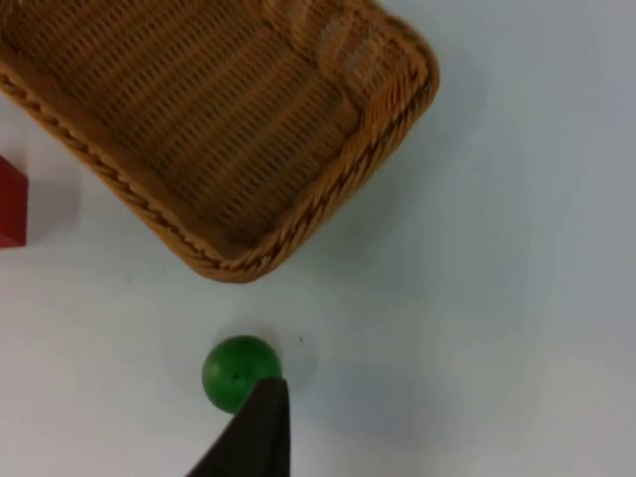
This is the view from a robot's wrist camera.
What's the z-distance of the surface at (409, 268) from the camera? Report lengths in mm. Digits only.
377
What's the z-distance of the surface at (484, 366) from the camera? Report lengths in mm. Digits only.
363
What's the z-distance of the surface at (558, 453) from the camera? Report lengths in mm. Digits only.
352
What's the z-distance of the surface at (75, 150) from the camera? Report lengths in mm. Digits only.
325
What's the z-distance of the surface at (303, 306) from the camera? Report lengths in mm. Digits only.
370
